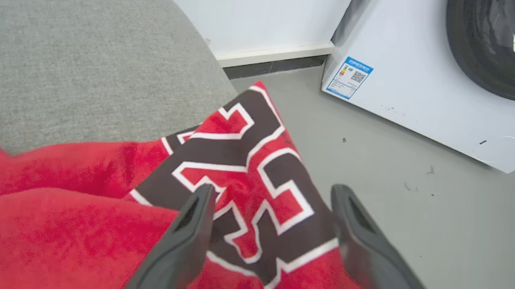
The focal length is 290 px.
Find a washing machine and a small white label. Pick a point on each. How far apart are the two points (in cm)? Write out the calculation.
Washing machine: at (494, 52), depth ≈ 55.3 cm
Small white label: at (353, 72), depth ≈ 73.7 cm
Gap across the image ≈ 22.4 cm
Depth gap = 73.7 - 55.3 = 18.4 cm
Total distance = √(gap across the image² + depth gap²) = √(22.4² + 18.4²) = 29.0 cm
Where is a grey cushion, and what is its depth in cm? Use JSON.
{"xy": [47, 54], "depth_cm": 17.8}
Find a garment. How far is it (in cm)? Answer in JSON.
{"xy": [23, 231], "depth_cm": 9.5}
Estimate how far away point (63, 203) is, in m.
0.104
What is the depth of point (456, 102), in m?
0.723
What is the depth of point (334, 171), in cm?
71.4
